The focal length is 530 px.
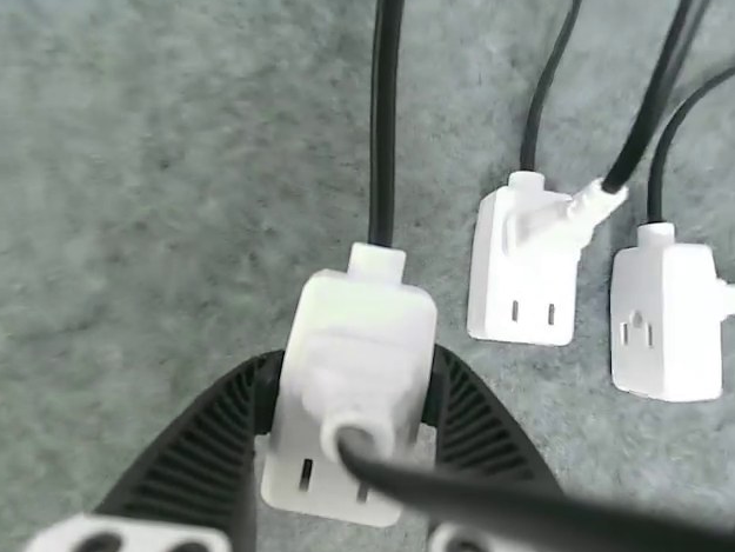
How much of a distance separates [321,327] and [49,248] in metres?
0.102

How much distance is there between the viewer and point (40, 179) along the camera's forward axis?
16.5 cm

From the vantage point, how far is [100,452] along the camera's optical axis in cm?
16.5

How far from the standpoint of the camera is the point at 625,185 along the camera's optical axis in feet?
0.436

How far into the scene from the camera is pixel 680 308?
172 mm

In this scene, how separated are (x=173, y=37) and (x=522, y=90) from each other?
0.120 m

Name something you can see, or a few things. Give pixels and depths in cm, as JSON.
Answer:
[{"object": "outlet socket", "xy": [355, 359], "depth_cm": 11.5}]

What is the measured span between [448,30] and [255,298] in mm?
114

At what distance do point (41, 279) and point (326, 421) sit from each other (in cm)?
11.0

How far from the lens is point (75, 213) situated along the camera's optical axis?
0.166 meters

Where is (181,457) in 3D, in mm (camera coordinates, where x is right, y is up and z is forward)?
(-31, -30, 89)

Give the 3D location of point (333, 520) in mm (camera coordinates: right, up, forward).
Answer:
(-11, -79, 174)

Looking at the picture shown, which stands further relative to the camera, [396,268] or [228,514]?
[396,268]

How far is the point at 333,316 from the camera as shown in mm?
118

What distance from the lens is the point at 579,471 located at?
0.193 m

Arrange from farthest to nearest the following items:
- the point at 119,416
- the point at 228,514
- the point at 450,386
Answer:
the point at 119,416 > the point at 450,386 > the point at 228,514

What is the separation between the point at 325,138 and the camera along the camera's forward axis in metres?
0.177
